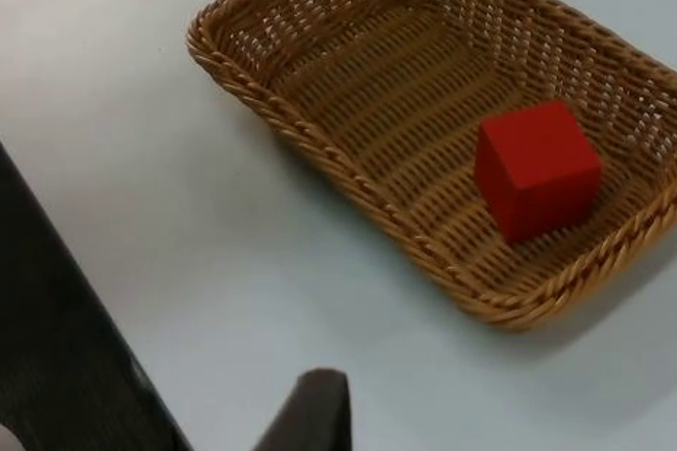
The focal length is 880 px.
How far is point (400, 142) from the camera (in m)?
0.530
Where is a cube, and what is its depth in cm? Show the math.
Pixel: (537, 167)
Opposite edges: (517, 109), (557, 229)
Apparent span = sqrt((557 - 517)^2 + (229 - 109)^2) = 126 px
Physical span ≈ 6.8 cm
Depth = focal length * physical span / apparent span = 880 * 6.8 / 126 = 47.5 cm
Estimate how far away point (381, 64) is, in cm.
57.5
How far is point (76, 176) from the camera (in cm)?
52.7
